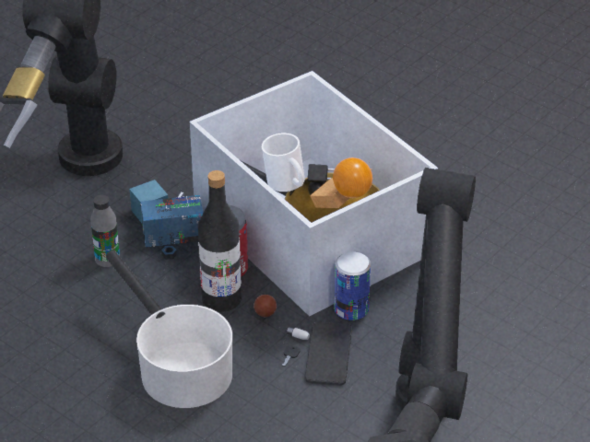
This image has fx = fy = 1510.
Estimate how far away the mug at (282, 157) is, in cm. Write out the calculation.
True span ~ 11.4 cm
Edges: (279, 133), (287, 191)
Span in the image = sqrt((287 - 279)**2 + (191 - 133)**2) = 59 px
Distance = focal length * true span / span in the image = 1510 * 11.4 / 59 = 291.8 cm
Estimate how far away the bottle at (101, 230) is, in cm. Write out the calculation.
True span ~ 4.6 cm
Edges: (92, 232), (116, 229)
Span in the image = sqrt((116 - 92)**2 + (232 - 229)**2) = 24 px
Distance = focal length * true span / span in the image = 1510 * 4.6 / 24 = 289.4 cm
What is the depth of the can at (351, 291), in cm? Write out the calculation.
True span ~ 13.1 cm
Edges: (351, 320), (353, 252)
Span in the image = sqrt((353 - 351)**2 + (320 - 252)**2) = 68 px
Distance = focal length * true span / span in the image = 1510 * 13.1 / 68 = 290.9 cm
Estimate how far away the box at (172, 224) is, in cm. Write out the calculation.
True span ~ 9.2 cm
Edges: (170, 198), (175, 243)
Span in the image = sqrt((175 - 170)**2 + (243 - 198)**2) = 45 px
Distance = focal length * true span / span in the image = 1510 * 9.2 / 45 = 308.7 cm
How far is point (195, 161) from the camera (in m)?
3.016
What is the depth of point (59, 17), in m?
2.691
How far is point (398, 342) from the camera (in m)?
2.807
